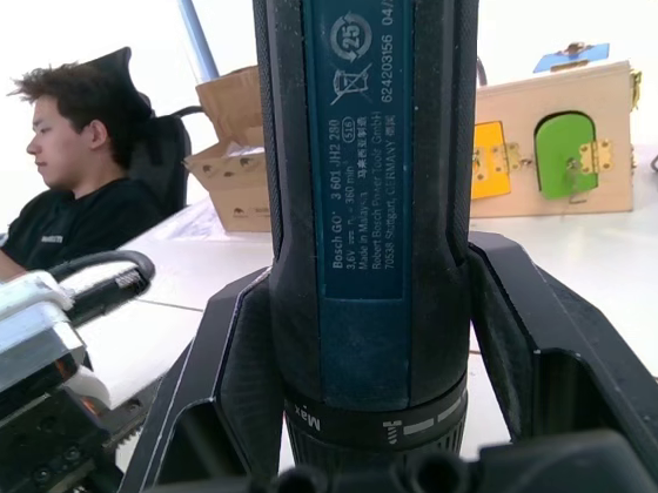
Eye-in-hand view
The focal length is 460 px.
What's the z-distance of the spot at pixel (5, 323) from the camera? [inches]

~4.2 inches.

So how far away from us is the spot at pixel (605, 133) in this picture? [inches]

~13.8 inches.

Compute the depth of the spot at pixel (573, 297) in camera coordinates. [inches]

~2.7 inches.

